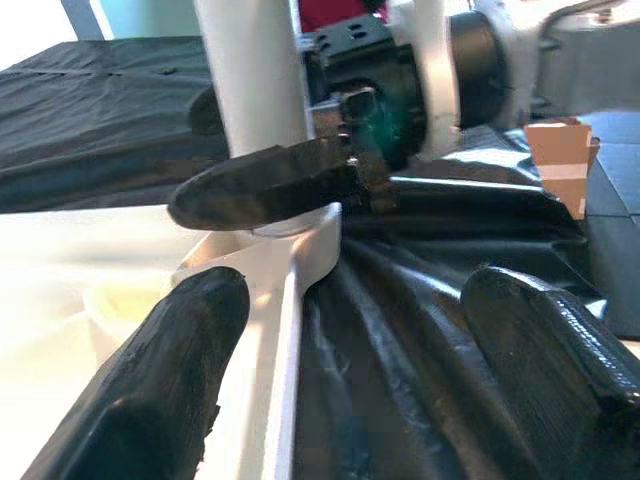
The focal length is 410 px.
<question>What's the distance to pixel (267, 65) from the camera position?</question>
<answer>The depth of pixel (267, 65) is 0.143 metres.</answer>
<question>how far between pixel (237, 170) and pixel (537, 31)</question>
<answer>The estimated distance from pixel (537, 31) to pixel (237, 170) is 0.115 metres.</answer>
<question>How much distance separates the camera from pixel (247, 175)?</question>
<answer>Pixel (247, 175) sits 0.144 metres from the camera.</answer>
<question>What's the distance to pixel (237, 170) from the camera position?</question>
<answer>Measured from the camera, pixel (237, 170) is 0.146 metres away.</answer>
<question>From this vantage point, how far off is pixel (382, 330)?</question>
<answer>Seen from the camera, pixel (382, 330) lies at a depth of 0.191 metres.</answer>
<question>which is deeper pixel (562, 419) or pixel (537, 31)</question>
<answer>Given pixel (562, 419) and pixel (537, 31), the farther one from the lens is pixel (537, 31).</answer>
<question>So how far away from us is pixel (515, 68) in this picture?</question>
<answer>The distance between the lens and pixel (515, 68) is 0.146 metres.</answer>
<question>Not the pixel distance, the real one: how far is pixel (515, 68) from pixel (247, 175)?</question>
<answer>Between pixel (515, 68) and pixel (247, 175), the distance is 0.103 metres.</answer>
